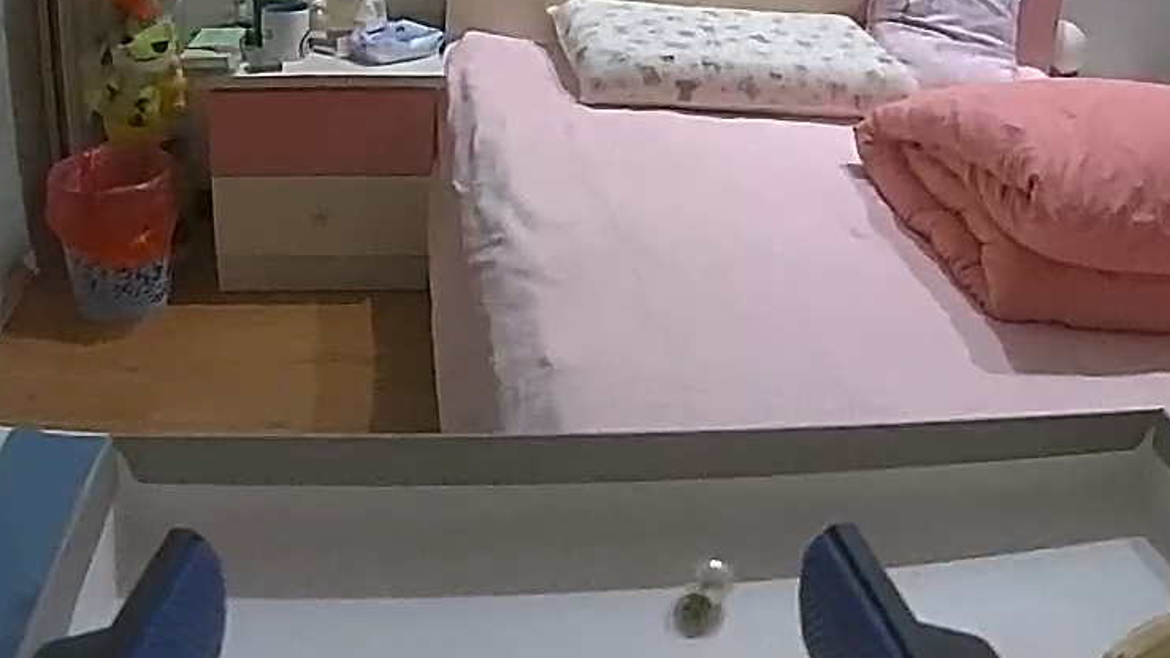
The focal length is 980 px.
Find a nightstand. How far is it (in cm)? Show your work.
Location: (321, 149)
Endpoints: (322, 57), (325, 289)
Size in the image = √((325 − 322)² + (289 − 57)²) = 232 px
Actual size ≈ 46.2 cm
Distance from the camera = focal length × actual size ÷ size in the image = 980 × 46.2 ÷ 232 = 195.2 cm
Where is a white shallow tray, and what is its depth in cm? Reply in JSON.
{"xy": [417, 585], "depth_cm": 24.0}
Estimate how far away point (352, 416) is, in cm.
158.9
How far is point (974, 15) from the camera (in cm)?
195.3
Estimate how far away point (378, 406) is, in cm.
162.5
